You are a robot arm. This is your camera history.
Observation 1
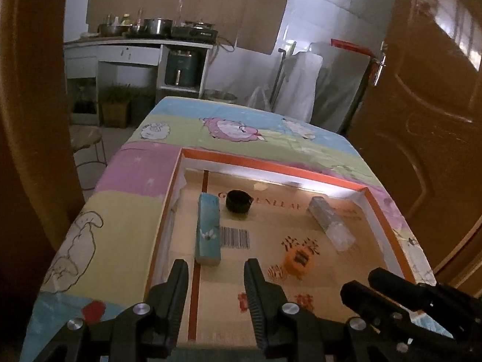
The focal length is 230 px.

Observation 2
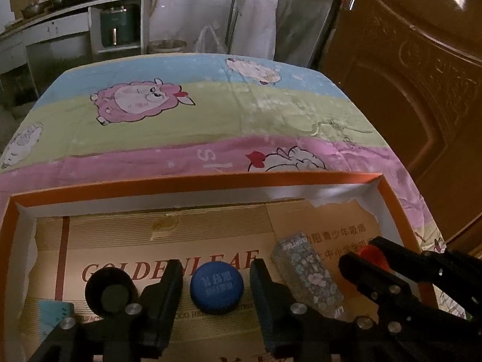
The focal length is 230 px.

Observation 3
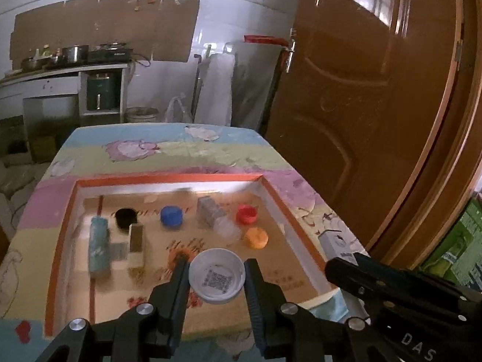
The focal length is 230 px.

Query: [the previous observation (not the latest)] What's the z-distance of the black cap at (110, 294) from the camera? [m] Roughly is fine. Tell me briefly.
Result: The black cap at (110, 294) sits about 0.11 m away.
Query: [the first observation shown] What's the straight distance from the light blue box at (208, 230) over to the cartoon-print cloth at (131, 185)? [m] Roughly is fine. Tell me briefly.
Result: It's about 0.12 m.
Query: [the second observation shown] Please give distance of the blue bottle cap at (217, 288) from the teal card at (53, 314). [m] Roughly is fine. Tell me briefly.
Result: 0.10 m
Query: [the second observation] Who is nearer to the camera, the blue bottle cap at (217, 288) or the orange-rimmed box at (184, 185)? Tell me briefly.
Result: I'd say the blue bottle cap.
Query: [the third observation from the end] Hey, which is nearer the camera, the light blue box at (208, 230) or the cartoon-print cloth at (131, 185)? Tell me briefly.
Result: The light blue box is nearer.
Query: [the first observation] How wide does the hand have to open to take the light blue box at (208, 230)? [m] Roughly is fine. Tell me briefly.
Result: Roughly 0.02 m.
